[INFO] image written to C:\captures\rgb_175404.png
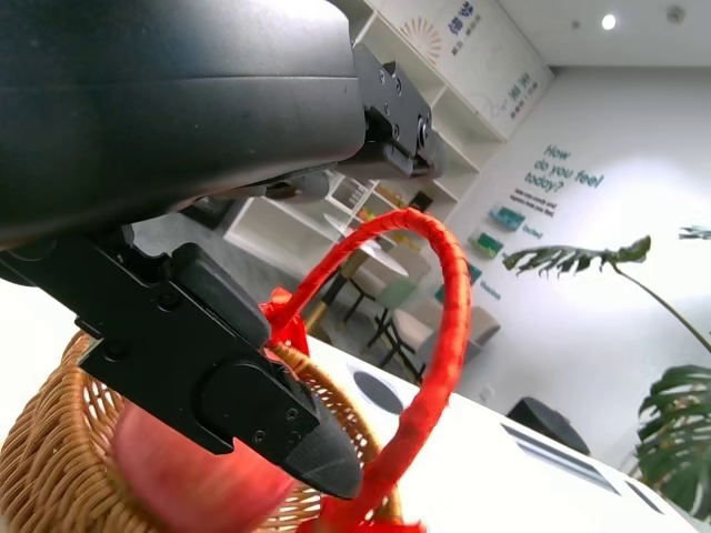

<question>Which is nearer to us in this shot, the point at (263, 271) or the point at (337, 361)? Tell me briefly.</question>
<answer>Should be the point at (337, 361).</answer>
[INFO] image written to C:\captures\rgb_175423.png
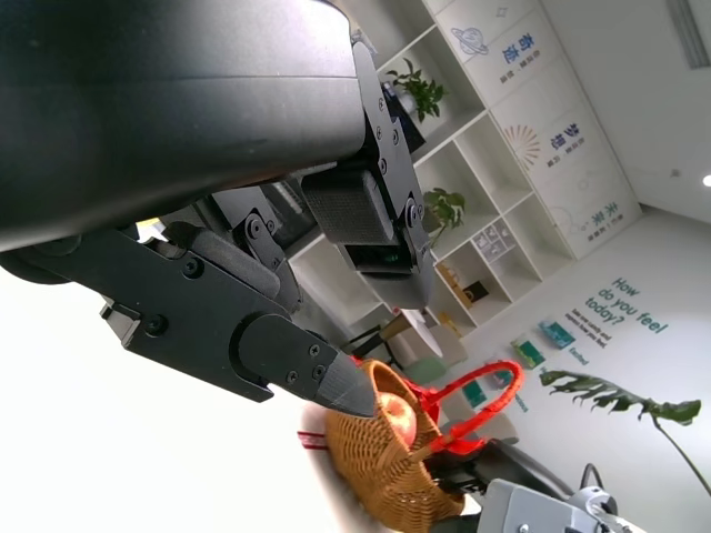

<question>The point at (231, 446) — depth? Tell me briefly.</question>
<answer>1.2 ft or so.</answer>
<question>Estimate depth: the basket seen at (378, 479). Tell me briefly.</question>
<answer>Estimated at 1.5 ft.</answer>
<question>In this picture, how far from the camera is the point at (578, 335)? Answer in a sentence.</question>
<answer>Its depth is about 11.0 ft.</answer>
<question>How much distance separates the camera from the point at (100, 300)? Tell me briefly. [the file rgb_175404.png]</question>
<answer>About 0.3 ft from the camera.</answer>
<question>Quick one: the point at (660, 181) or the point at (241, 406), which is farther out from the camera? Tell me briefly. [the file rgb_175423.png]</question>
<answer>The point at (660, 181), by depth.</answer>
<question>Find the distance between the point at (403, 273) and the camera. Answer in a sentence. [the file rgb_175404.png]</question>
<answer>It's 10.5 ft away.</answer>
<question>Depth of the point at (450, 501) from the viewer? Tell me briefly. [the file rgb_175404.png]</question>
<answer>1.5 ft or so.</answer>
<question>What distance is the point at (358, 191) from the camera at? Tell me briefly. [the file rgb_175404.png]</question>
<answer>Depth: 13.4 ft.</answer>
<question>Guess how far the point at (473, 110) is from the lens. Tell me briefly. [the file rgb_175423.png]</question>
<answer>12.3 ft.</answer>
